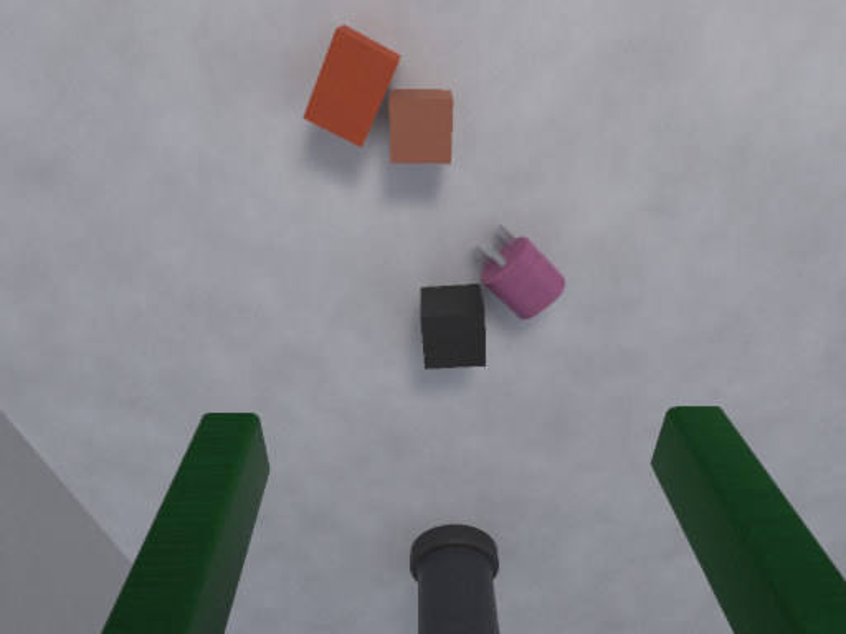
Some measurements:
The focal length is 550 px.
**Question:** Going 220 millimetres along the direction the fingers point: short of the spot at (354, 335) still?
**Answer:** yes

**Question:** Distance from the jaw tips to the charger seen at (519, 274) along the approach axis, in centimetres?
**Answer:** 24.4 centimetres

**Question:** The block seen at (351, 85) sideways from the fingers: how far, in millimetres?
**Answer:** left: 43 millimetres

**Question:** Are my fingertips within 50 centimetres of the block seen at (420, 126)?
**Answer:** yes

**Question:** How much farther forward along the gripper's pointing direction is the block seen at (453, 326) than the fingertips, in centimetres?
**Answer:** 23.4 centimetres

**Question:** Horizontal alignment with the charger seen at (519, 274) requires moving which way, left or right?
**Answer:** right

